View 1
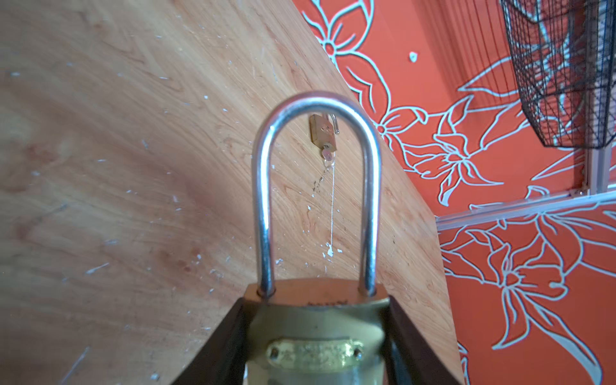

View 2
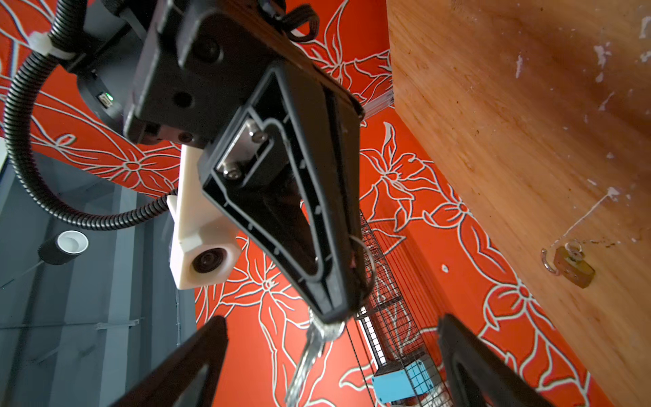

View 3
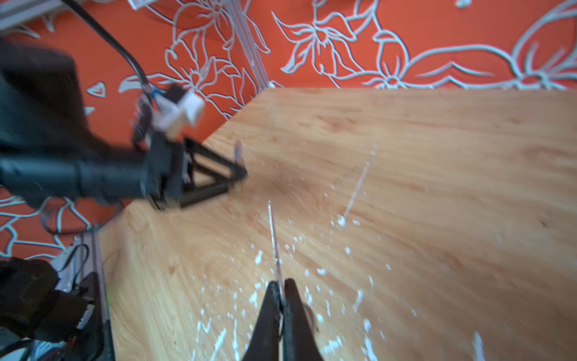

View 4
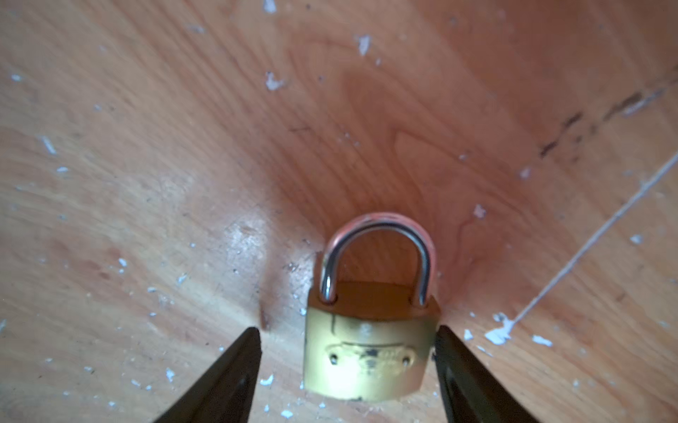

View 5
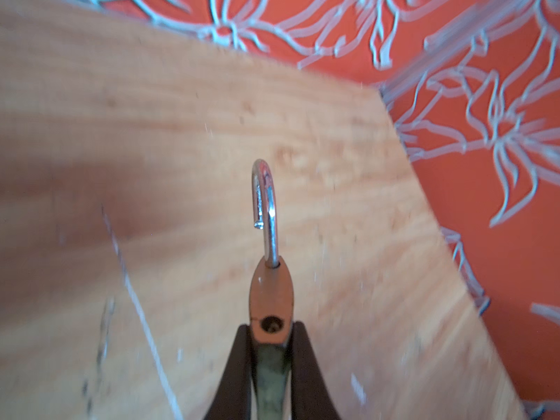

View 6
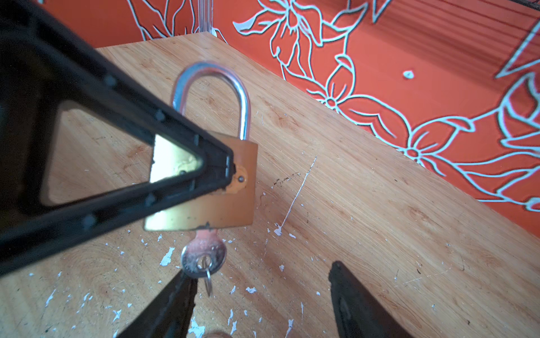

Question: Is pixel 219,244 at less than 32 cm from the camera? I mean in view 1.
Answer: Yes.

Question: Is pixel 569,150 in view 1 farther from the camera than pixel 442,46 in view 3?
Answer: Yes.

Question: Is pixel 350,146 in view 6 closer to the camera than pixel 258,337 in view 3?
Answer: No.

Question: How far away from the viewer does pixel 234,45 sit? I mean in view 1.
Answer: 24.5 cm.

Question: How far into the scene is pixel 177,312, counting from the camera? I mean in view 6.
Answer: 7.5 cm.

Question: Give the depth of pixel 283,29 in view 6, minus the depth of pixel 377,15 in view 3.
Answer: 7.3 cm.

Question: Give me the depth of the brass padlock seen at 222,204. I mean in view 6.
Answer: 8.4 cm.

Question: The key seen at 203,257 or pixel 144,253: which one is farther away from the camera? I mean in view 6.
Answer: Pixel 144,253.

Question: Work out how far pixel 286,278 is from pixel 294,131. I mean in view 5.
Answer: 27.4 cm.

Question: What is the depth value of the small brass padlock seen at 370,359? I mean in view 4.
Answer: 8.3 cm.

